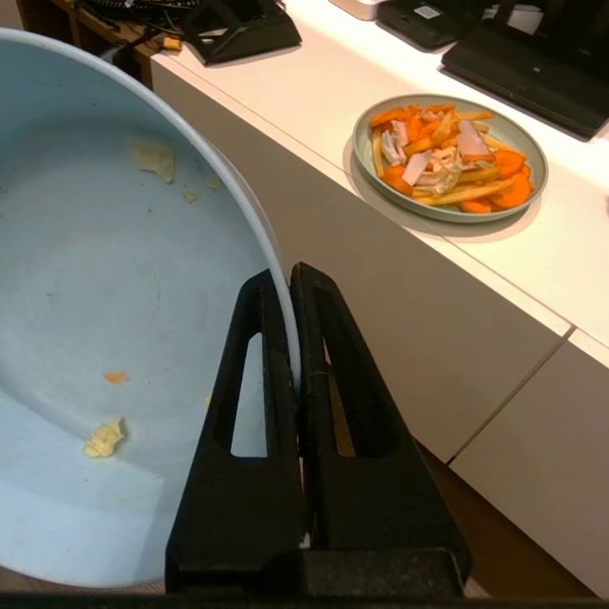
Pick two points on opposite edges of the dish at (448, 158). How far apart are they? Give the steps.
Physical span: about 19.6 cm
Opposite edges: (353, 137), (545, 180)
Span in the image = sqrt((545 - 353)^2 + (180 - 137)^2) = 197 px
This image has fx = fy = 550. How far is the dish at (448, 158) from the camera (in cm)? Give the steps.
Depth = focal length * physical span / span in the image = 550 * 19.6 / 197 = 54.7 cm
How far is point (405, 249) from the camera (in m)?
0.544
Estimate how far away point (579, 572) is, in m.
0.617
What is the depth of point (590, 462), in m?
0.515
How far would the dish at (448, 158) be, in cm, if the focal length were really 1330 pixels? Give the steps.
Depth = focal length * physical span / span in the image = 1330 * 19.6 / 197 = 132.3 cm
